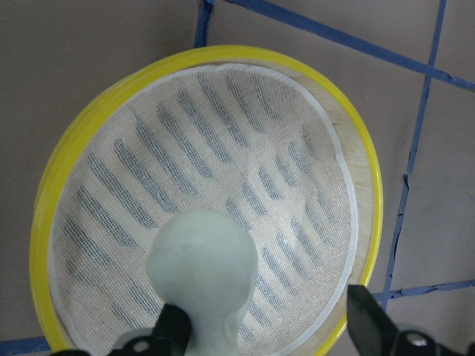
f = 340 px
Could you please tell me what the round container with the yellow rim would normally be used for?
Holding items
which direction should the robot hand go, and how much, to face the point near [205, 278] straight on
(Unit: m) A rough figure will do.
Left: 0.03 m / up: 0.01 m
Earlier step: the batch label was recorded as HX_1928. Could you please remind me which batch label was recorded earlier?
The batch label recorded earlier was HX_1928.
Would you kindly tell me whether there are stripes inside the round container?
Yes, there are grey stripes inside it.
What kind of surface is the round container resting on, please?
Grey tiles with blue lines
